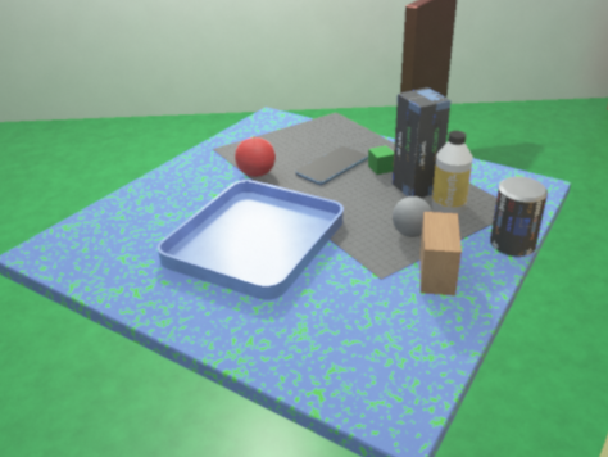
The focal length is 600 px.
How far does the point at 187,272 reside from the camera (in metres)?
0.925

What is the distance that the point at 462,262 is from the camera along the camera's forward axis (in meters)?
0.938

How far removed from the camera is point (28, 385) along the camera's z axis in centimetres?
196.3

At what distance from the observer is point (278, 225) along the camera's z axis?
1031mm

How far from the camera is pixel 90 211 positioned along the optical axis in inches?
43.03

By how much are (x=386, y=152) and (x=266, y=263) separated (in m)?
0.375

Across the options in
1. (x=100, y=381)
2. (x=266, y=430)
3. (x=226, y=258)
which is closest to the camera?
(x=226, y=258)

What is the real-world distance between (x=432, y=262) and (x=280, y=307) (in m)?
0.225

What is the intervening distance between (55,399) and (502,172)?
150.0 centimetres

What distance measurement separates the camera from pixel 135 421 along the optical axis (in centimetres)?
183.2

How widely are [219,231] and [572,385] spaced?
139.2cm

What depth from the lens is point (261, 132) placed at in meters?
1.351

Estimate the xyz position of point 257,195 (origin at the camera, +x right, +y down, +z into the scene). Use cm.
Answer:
(-8.5, -6.0, 111.4)

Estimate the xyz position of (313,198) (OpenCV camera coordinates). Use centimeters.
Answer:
(1.8, -5.3, 106.1)

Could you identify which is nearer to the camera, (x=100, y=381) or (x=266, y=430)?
(x=266, y=430)

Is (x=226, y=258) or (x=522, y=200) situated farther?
(x=226, y=258)

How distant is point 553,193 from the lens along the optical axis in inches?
43.49

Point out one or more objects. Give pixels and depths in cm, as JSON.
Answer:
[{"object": "box", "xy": [418, 140], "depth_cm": 102.4}, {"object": "can", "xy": [518, 216], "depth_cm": 89.9}, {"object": "tray", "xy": [252, 239], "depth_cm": 99.8}, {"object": "cube", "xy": [381, 159], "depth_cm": 115.7}]
